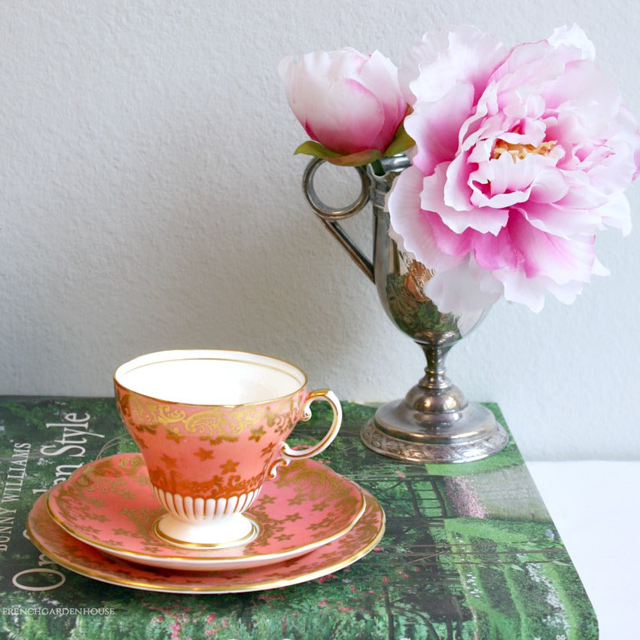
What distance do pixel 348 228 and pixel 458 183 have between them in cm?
25

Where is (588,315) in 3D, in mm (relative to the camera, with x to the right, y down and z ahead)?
(243, -4, 800)

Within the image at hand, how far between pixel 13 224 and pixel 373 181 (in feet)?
1.08

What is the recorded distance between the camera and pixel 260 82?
0.74 m

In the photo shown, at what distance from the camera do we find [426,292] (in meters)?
0.57

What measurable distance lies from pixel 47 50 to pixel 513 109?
1.35ft

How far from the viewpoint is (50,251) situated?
0.78 meters

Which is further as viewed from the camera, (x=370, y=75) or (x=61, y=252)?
(x=61, y=252)

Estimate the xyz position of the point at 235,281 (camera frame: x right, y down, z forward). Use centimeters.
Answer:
(-7, -3, 78)

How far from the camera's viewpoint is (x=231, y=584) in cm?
44

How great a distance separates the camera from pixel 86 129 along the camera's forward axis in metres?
0.75

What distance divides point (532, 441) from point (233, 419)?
1.46 feet

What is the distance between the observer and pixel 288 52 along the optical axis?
0.74m

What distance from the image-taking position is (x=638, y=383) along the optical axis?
82 cm

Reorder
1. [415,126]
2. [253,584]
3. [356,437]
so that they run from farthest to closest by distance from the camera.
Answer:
1. [356,437]
2. [415,126]
3. [253,584]

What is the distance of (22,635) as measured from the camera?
43cm

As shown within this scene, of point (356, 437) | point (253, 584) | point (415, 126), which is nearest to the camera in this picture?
point (253, 584)

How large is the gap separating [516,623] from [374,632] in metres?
0.07

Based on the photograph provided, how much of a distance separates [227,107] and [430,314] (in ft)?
0.83

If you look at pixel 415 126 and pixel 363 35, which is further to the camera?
pixel 363 35

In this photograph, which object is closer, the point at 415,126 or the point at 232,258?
the point at 415,126

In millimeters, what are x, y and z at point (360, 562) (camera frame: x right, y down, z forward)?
(23, 139, 507)

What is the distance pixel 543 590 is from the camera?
0.48 metres
